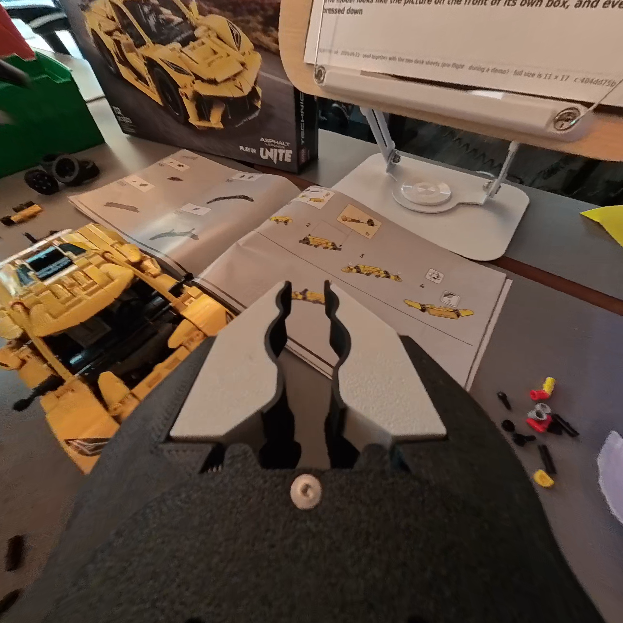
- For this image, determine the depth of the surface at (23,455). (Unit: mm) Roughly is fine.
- 187 mm.
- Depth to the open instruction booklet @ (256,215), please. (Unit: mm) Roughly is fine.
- 314 mm.
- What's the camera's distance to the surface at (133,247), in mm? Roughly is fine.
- 245 mm.
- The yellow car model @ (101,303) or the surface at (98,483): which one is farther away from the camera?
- The yellow car model @ (101,303).
